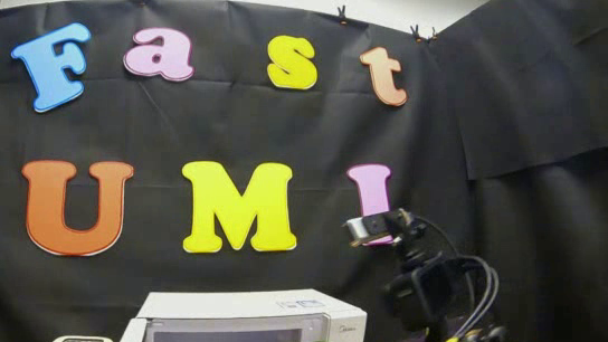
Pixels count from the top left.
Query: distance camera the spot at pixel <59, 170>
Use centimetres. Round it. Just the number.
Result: 82
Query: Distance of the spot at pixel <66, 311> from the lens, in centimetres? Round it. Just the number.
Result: 72
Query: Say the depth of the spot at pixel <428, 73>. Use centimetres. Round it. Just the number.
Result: 150
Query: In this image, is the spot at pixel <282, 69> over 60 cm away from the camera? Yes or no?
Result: Yes.
